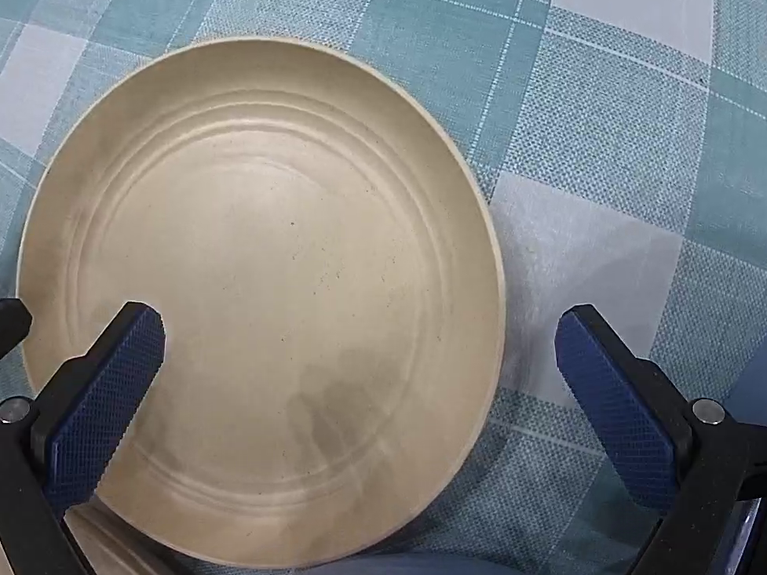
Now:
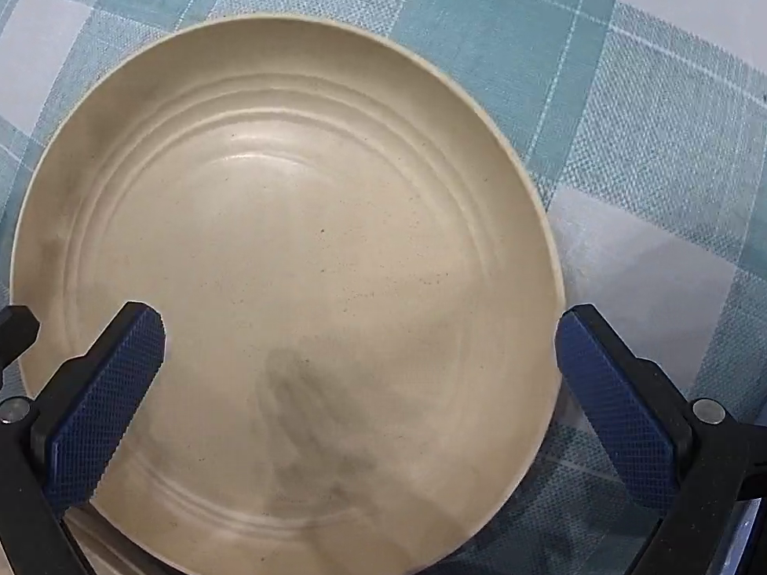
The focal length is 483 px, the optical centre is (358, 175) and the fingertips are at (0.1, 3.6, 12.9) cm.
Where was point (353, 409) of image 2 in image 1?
[330, 391]
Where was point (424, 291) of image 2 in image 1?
[389, 277]
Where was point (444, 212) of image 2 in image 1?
[402, 205]
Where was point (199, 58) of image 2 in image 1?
[184, 79]
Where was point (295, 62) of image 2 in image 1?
[269, 78]
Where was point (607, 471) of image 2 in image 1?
[573, 441]
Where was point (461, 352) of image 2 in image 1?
[421, 329]
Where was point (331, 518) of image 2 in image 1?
[311, 491]
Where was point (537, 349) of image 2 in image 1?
[484, 321]
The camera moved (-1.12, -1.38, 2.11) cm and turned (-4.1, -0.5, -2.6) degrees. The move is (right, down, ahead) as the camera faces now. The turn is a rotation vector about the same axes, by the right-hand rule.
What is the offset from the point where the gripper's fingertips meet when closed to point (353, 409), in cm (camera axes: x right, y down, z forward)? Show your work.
In image 1: (330, 391)
Lens distortion: too large to triangulate
Estimated depth ≈ 14.3 cm
Right of the camera ≈ -0.2 cm
Down from the camera ≈ 7.6 cm
Offset = (right, down, depth) - fingertips = (-0.2, 7.6, 14.3) - (0.1, 3.6, 12.9) = (-0.3, 4.0, 1.4) cm
Between the fingers? no
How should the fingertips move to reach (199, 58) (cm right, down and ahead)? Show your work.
In image 1: (184, 79)
Lens distortion: small
With the camera's turn undone = (184, 79) rotated by (4.1, 0.5, 2.6) degrees = (191, 35)
Parallax in y = 35 - 58 = -23 px
Pixels from centre = 35 - 175 = -140 px
Depth = (focal length · move down - pixels from centre · move ahead) / parallax = (483 · (-1.38) - (-140) · 2.11) / (-23) = (-666.54 - (-295.4)) / (-23) = -371.14 / (-23) = 16.1 cm
Right of the camera ≈ -5.7 cm
Down from the camera ≈ -4.2 cm
Offset = (right, down, depth) - fingertips = (-5.7, -4.2, 16.1) - (0.1, 3.6, 12.9) = (-5.8, -7.8, 3.2) cm
Between the fingers? no
